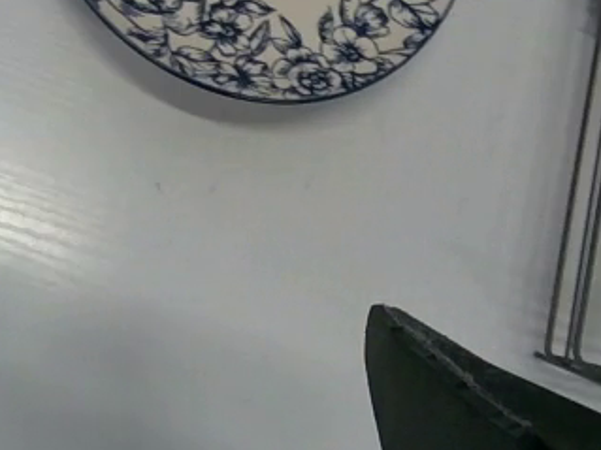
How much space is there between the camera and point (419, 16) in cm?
37.1

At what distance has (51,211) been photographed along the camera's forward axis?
0.329 metres

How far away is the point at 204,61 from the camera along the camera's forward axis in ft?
1.078

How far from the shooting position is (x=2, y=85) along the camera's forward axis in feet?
1.059

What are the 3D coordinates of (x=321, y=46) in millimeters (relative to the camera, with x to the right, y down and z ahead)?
(9, -85, 358)

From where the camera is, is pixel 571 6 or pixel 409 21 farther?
pixel 571 6

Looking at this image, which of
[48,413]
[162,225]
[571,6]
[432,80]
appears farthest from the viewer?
[571,6]

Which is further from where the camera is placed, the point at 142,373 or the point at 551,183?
the point at 551,183

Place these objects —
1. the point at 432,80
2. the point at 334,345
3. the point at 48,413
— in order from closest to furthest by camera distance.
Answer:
the point at 48,413 → the point at 334,345 → the point at 432,80

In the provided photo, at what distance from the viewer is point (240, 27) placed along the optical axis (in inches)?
13.56

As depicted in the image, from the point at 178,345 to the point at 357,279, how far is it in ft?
0.326

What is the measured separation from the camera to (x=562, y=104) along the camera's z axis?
17.49 inches

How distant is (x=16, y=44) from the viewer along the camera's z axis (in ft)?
1.070

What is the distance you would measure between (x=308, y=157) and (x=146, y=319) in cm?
11.6

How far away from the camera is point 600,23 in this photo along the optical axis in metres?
0.451

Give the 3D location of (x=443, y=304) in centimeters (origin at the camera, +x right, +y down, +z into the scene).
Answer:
(7.4, 4.2, 40.8)

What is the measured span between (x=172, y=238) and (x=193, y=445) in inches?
3.93

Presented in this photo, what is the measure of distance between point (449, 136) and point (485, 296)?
89mm

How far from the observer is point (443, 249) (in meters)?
0.409

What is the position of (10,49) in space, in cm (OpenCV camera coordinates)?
(-13.3, -8.1, 32.5)

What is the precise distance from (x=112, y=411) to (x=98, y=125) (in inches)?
5.29

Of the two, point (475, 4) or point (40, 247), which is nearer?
point (40, 247)

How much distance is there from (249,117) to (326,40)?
0.052 metres
